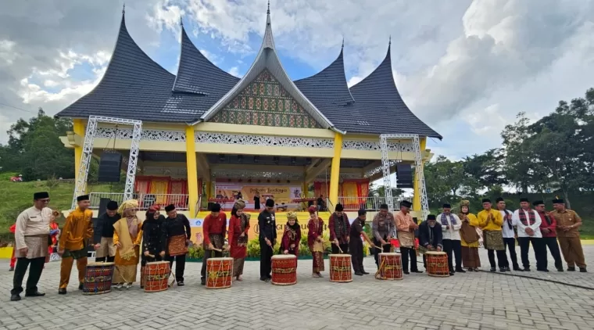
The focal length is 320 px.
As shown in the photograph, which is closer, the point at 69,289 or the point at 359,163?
the point at 69,289

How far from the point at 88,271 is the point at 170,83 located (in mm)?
13135

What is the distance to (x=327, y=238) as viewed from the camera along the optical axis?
10.8 meters

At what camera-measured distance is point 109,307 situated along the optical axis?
3.99 m

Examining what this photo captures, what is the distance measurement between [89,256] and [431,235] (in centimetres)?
1142

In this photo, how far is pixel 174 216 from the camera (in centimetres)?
573

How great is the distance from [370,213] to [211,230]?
1065 centimetres

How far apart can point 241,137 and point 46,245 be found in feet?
30.8

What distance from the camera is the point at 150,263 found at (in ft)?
16.5

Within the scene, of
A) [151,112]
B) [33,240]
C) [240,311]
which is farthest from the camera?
[151,112]

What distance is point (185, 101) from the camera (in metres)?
14.6

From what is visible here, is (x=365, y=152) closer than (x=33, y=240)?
No

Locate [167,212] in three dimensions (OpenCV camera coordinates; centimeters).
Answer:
(-230, 84, 562)

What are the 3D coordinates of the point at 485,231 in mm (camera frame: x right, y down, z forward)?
(4270, 1512, 7141)

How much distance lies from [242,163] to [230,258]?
44.9 feet

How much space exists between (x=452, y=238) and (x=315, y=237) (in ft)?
10.2

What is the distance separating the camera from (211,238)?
5906mm

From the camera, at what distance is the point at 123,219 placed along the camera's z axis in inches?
210

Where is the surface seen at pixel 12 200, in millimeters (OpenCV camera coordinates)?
(-24789, 3094, 27469)

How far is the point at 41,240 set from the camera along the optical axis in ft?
16.2

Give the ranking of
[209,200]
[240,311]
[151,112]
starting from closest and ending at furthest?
[240,311], [151,112], [209,200]

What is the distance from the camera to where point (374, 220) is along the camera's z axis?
670 cm

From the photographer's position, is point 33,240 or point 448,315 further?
point 33,240
